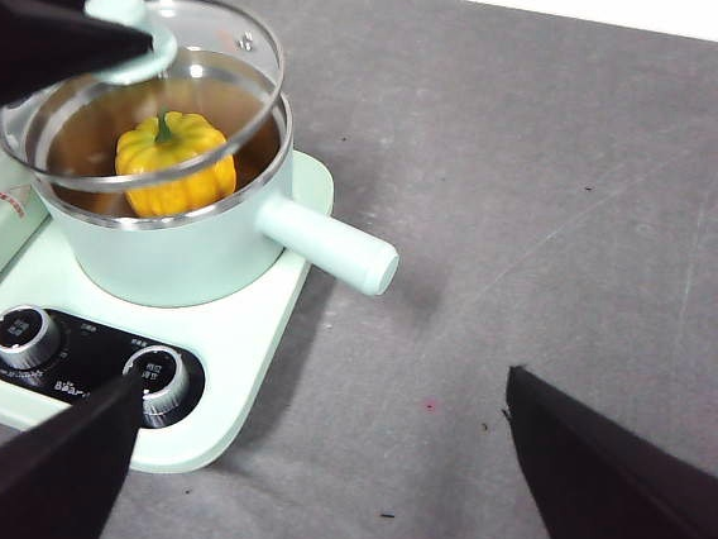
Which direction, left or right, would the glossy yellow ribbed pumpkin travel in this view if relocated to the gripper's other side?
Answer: right
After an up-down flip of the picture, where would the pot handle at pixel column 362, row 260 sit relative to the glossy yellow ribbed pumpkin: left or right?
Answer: right
